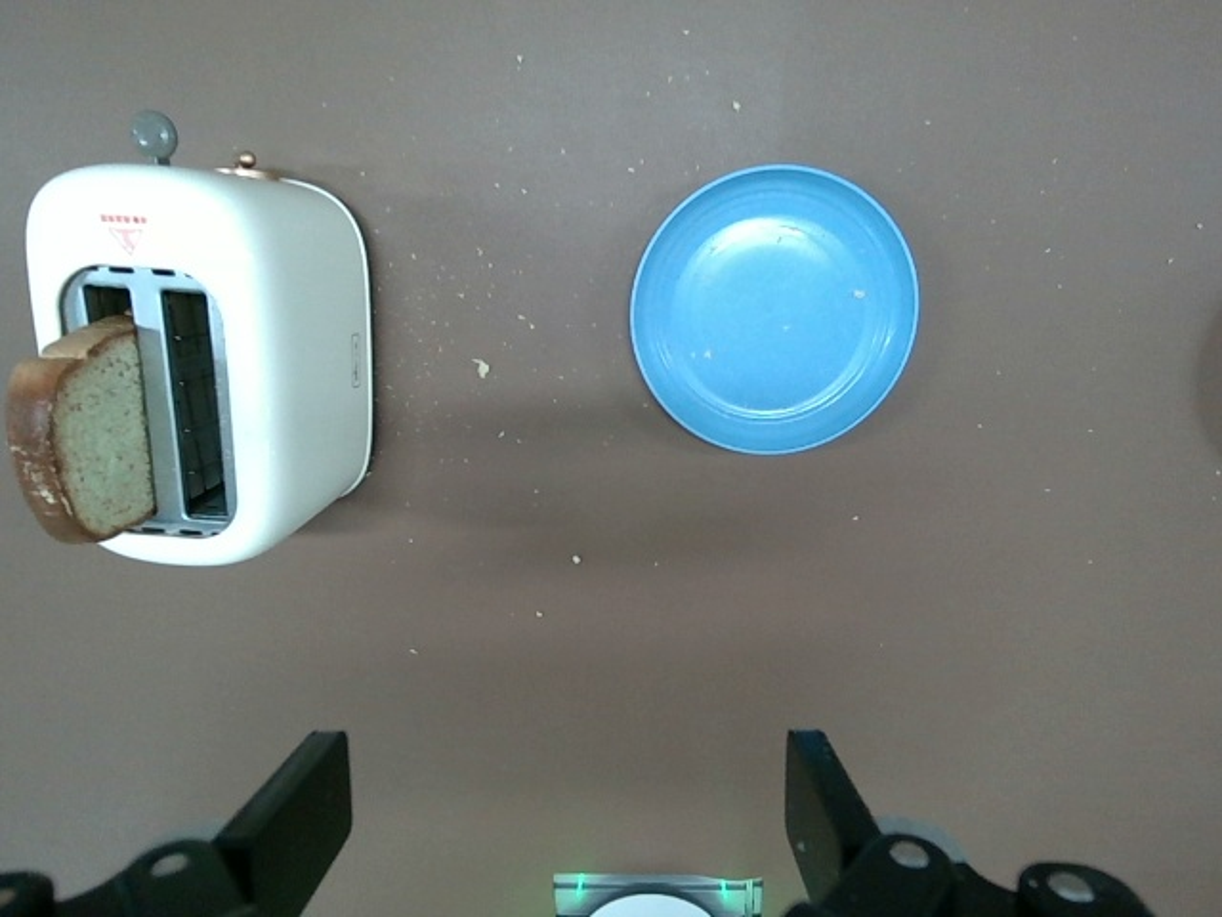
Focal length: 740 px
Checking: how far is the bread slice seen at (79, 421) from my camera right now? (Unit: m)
0.356 m
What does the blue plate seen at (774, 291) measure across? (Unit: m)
0.198 m
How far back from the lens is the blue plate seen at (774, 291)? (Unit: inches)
20.6 in
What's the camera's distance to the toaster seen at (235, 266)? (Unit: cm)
38.2 cm
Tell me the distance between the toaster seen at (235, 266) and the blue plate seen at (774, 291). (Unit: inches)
13.4 in
